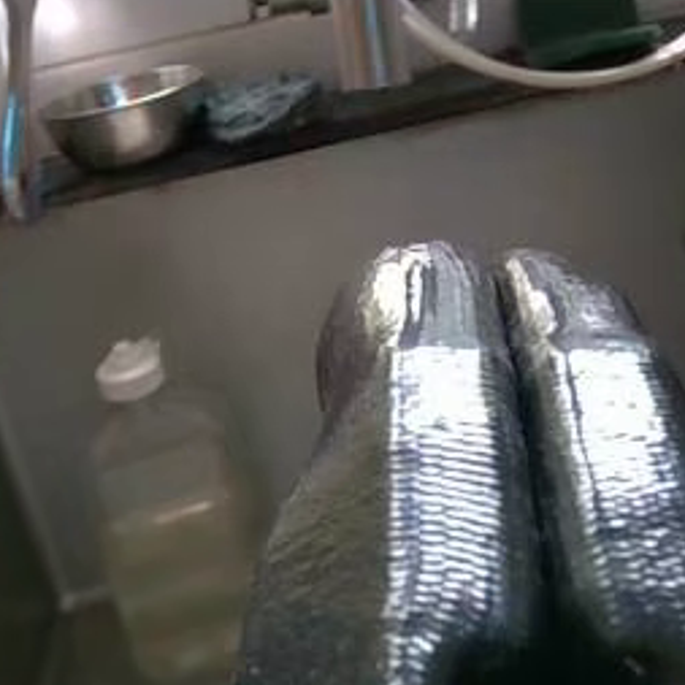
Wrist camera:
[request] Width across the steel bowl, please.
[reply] approx. 7.3 cm
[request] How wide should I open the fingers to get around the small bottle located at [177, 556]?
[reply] approx. 6.4 cm
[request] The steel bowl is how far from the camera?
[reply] approx. 51.3 cm
